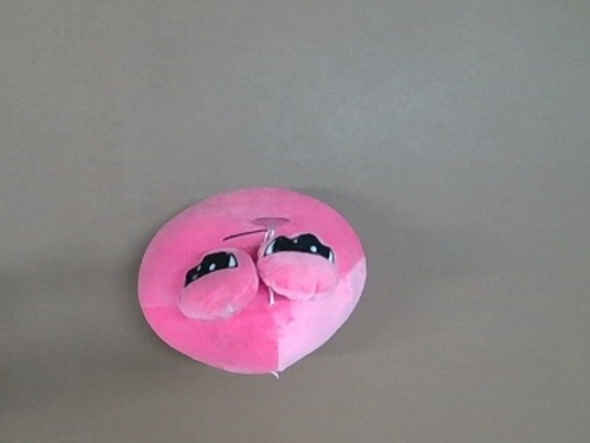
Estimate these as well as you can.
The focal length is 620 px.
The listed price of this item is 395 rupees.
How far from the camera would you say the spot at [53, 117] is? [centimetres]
Looks like 56.9 centimeters.
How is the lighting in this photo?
The lighting is soft and somewhat dim, with faint shadows on the surface.
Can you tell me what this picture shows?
A round pink plush toy with two puffy, half-closed eyes lies on a plain greyish-brown surface.
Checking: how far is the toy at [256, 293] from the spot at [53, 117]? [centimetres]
roughly 28.0 centimeters
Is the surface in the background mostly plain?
Yes, it is.
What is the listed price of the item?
The listed price is 395 rupees.
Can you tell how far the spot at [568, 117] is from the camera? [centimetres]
Maybe 59.9 centimeters.
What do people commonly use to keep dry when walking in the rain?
An umbrella or a raincoat.
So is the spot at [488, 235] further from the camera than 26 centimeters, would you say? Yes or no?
yes
